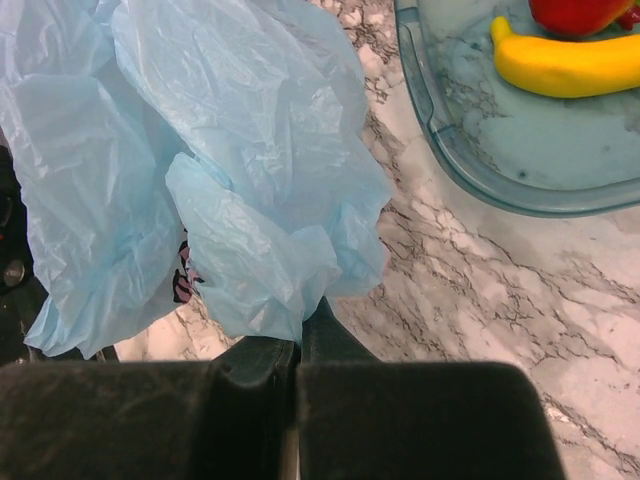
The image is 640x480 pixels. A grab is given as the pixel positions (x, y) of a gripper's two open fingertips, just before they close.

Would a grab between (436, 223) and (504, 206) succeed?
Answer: No

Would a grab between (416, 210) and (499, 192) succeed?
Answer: No

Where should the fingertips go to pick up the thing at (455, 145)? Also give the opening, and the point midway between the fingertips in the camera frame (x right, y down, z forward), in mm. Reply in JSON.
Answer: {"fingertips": [[401, 160], [489, 124]], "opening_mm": 73, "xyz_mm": [97, -80, 313]}

